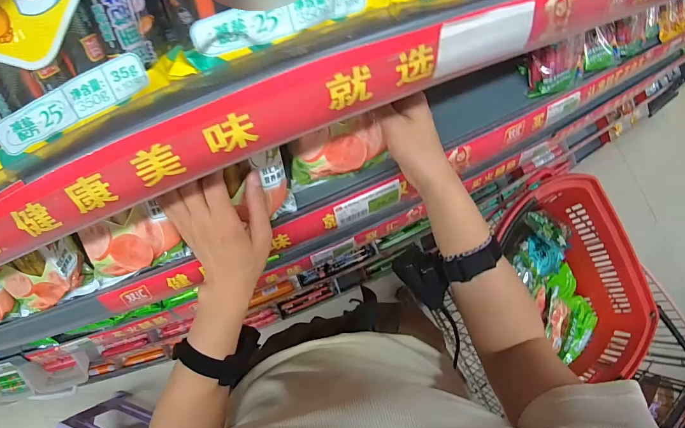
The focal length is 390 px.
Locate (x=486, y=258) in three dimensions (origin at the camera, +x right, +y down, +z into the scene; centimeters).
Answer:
(13.8, 4.6, 36.0)

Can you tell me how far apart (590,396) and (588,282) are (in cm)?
68.6

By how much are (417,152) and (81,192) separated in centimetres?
28.2

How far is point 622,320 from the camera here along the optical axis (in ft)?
2.369

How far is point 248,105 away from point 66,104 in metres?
0.087

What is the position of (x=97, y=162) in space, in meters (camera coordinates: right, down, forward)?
(-0.118, -0.022, 0.163)

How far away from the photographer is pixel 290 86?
18.1 centimetres

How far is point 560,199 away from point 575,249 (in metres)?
0.133

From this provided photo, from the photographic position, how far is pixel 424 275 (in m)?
0.393

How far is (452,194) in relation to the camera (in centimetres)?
36.3

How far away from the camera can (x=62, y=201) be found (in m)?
0.168

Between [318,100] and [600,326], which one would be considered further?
[600,326]

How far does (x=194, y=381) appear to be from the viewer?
0.343m

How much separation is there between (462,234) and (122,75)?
0.321 metres

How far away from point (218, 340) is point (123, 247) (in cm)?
13.5

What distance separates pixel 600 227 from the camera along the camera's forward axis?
686 millimetres

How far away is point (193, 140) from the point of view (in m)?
0.179

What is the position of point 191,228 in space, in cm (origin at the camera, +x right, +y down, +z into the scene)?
(-13.3, 1.6, 33.1)

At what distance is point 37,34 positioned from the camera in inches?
4.33
